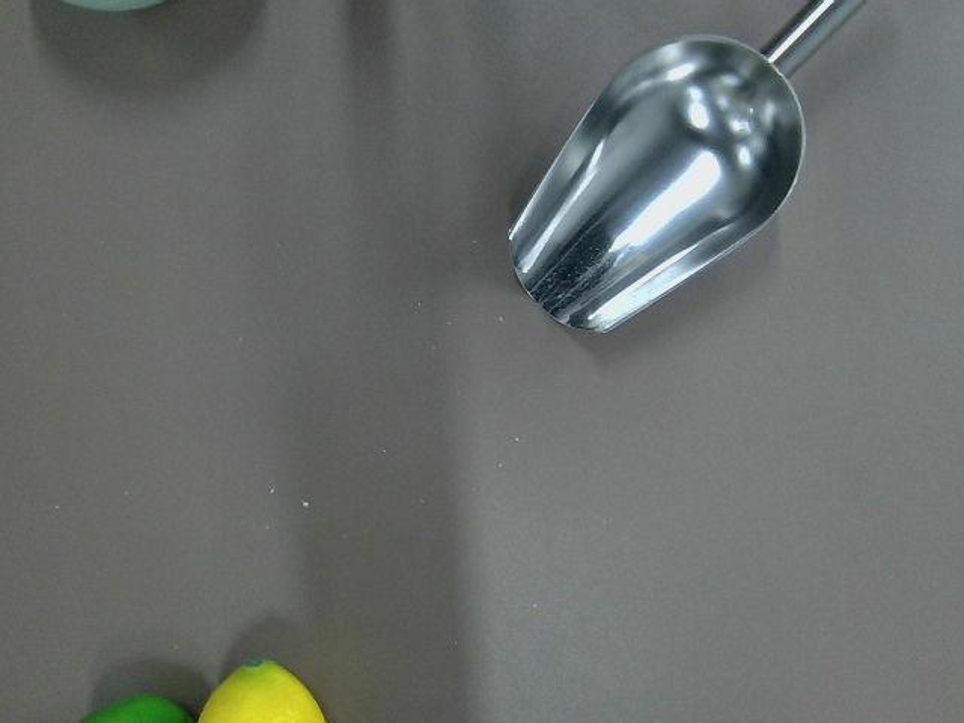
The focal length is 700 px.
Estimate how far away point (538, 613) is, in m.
0.359
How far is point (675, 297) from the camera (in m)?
0.352
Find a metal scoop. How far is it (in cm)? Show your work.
Pixel: (684, 157)
Opposite edges: (609, 85), (777, 210)
Size in the image = sqrt((777 - 609)^2 + (210 - 85)^2) = 209 px
Actual size ≈ 9.6 cm
Depth = focal length * actual size / size in the image = 700 * 9.6 / 209 = 32.2 cm
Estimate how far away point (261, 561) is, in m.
0.372
